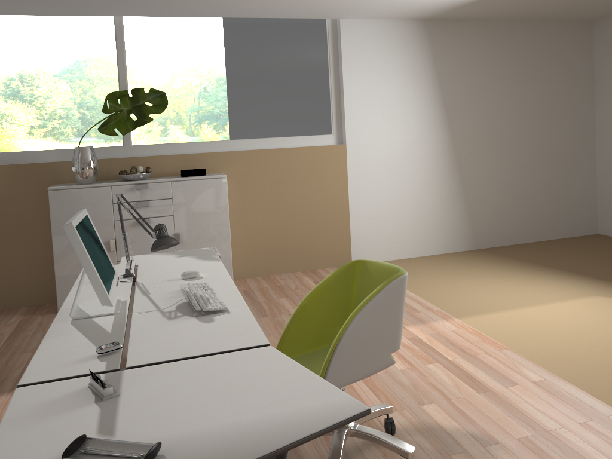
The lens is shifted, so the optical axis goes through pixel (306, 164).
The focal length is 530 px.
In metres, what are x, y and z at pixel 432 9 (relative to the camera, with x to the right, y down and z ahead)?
(1.28, -1.57, 5.33)

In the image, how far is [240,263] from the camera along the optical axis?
5335mm

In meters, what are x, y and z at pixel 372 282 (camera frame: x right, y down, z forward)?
(0.31, 0.55, 2.44)

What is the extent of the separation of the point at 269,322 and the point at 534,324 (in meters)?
1.92

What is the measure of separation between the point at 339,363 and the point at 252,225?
338 cm

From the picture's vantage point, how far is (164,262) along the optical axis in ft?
10.5

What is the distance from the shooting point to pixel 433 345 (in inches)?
136

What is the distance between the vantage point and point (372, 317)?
215 centimetres

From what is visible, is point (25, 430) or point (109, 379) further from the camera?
point (109, 379)

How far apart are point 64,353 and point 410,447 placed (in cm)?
140

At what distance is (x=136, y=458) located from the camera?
1208 mm

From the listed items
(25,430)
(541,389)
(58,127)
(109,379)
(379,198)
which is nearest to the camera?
(25,430)

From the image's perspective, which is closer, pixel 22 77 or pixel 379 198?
pixel 22 77

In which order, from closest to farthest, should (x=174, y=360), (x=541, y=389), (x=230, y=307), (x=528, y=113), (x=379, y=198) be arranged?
(x=174, y=360), (x=230, y=307), (x=541, y=389), (x=379, y=198), (x=528, y=113)

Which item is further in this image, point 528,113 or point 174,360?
point 528,113

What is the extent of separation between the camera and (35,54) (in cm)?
484

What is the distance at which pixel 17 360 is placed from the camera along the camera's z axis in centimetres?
358

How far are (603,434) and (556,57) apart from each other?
4.96 m

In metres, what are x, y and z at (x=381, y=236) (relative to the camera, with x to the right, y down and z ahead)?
(0.82, 0.79, 5.76)

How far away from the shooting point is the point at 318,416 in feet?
4.44

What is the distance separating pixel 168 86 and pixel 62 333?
3458mm

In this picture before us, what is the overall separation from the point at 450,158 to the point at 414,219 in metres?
0.81

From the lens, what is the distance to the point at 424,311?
411cm
